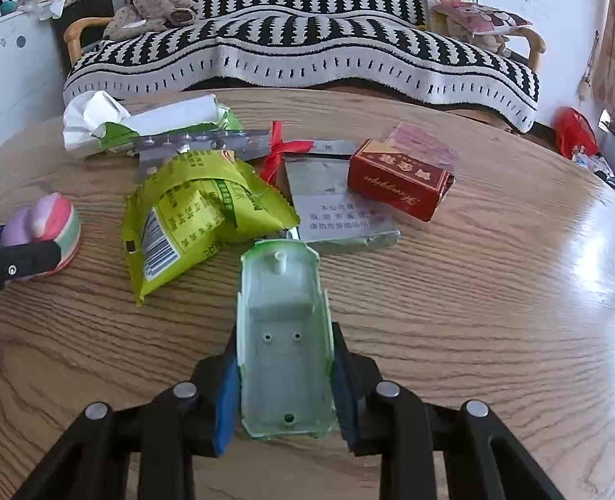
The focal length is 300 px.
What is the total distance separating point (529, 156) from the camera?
0.278 metres

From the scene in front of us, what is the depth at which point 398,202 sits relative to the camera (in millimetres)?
168

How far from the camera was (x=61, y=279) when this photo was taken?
5.67 inches

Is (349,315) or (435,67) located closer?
(349,315)

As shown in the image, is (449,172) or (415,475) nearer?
(415,475)

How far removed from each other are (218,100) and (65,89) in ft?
2.976

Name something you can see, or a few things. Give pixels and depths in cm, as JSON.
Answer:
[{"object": "pale green plastic shell", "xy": [282, 333], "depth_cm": 10.5}, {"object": "round wooden table", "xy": [505, 312], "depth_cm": 14.2}, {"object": "yellow-green snack wrapper", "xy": [197, 215], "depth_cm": 12.8}, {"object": "red ribbon", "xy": [279, 150], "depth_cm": 19.4}, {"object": "flat silver foil sheet", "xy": [246, 143], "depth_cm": 21.3}, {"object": "sofa", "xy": [299, 55], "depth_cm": 69.4}]

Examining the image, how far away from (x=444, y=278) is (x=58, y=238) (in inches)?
9.03

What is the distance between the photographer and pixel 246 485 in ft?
0.287

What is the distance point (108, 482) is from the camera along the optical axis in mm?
41

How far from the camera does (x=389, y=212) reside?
0.172 m

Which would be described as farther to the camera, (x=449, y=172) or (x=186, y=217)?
(x=449, y=172)

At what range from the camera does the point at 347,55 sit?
0.693m

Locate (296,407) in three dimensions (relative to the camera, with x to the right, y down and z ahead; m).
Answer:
(-0.003, 0.053, 0.092)

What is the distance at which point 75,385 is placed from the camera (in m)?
0.104

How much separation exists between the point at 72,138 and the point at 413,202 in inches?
11.21

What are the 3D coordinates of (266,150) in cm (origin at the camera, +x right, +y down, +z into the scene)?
(-3.0, -7.4, 21.2)

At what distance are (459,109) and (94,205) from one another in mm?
969
